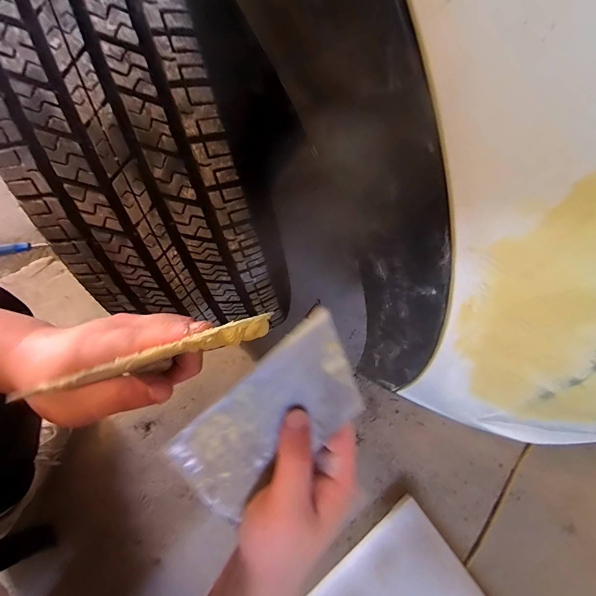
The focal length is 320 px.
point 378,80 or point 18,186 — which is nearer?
point 378,80

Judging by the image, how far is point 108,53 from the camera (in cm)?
22.7

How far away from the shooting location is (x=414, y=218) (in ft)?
0.492

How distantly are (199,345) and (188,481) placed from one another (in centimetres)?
13.9

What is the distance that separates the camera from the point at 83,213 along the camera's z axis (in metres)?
0.266

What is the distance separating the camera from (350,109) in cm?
12.8

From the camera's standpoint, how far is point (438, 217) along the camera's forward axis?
0.144m

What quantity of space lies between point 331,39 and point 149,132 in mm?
189

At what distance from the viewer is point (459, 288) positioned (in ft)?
0.551

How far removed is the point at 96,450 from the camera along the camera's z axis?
0.658 meters

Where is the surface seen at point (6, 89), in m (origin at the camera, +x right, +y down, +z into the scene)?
(-0.206, -0.147, 0.228)

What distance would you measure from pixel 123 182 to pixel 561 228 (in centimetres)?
28.4

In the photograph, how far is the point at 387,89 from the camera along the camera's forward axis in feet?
0.375

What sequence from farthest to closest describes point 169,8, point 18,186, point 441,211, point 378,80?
point 18,186 > point 169,8 > point 441,211 > point 378,80

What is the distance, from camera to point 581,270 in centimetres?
12.0

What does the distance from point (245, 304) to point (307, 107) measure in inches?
10.38

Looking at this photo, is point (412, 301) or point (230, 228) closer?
point (412, 301)

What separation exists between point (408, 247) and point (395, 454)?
0.635 m

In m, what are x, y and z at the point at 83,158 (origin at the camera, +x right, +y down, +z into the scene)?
(-0.165, -0.107, 0.247)

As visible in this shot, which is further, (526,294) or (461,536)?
(461,536)

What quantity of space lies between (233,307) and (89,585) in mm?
615

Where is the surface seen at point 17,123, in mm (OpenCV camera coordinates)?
(-205, -127, 236)

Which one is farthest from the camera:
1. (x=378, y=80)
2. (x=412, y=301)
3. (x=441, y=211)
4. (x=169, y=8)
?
(x=169, y=8)
